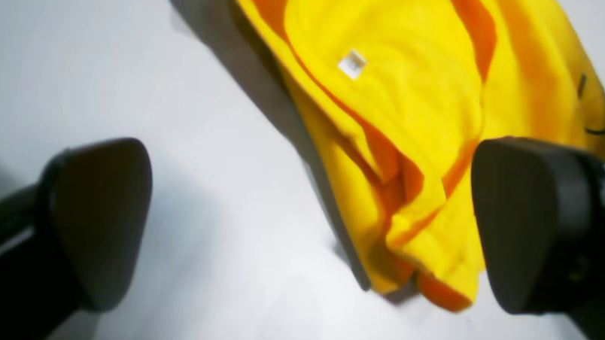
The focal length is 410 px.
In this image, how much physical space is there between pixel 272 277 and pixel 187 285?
0.115ft

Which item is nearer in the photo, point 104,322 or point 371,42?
point 104,322

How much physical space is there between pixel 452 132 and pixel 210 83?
126mm

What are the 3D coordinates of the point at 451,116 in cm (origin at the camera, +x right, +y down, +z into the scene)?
(8.0, -2.8, 21.6)

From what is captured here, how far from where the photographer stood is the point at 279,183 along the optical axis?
0.189m

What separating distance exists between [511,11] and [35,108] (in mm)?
253

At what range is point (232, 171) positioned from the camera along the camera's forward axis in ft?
0.601

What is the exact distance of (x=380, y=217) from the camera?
0.633ft

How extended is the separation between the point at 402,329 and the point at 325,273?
48 millimetres

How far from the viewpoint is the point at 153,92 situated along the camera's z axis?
7.10 inches

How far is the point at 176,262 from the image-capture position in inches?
6.54

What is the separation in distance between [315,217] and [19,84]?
0.434 feet

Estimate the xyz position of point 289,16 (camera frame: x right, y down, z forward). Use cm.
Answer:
(-0.6, -6.8, 18.3)

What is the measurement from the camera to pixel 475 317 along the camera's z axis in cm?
21.1

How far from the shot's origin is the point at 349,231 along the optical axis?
0.193m

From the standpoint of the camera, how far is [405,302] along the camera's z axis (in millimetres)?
199

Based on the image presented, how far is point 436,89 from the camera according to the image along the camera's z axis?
0.215 meters

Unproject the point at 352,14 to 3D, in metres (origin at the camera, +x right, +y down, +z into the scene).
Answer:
(0.026, -0.081, 0.212)

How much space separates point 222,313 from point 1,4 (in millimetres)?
153
